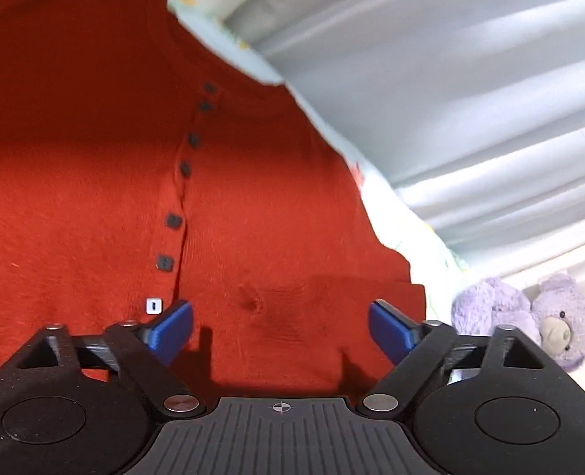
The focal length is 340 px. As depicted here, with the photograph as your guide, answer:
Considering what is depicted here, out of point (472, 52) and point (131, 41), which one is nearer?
point (131, 41)

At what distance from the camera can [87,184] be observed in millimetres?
149

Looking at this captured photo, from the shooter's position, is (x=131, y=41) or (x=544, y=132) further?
(x=544, y=132)

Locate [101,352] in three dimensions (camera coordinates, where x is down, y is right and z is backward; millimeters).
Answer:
(33, -54, -80)

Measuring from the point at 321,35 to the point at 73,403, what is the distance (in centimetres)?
42.1

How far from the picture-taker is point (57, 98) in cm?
14.3

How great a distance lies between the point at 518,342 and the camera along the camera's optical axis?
78 mm

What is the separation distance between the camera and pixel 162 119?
19.9cm

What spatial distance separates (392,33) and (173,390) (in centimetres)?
41.6

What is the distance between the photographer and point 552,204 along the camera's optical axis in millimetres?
506

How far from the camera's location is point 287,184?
27.0 centimetres

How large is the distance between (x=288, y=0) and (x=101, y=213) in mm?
322

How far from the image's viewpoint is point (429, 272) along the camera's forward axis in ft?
1.630

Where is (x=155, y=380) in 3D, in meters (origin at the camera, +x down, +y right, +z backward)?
(0.033, -0.031, -0.067)

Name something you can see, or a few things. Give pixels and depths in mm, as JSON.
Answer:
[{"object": "floral sheet", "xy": [393, 206], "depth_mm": 480}, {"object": "purple teddy bear", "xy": [549, 317], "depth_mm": 504}, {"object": "red knitted cardigan", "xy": [53, 161], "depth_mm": 136}]

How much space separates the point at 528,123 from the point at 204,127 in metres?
0.465

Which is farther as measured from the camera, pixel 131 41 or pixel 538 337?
pixel 538 337

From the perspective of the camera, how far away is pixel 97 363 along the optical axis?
0.082m
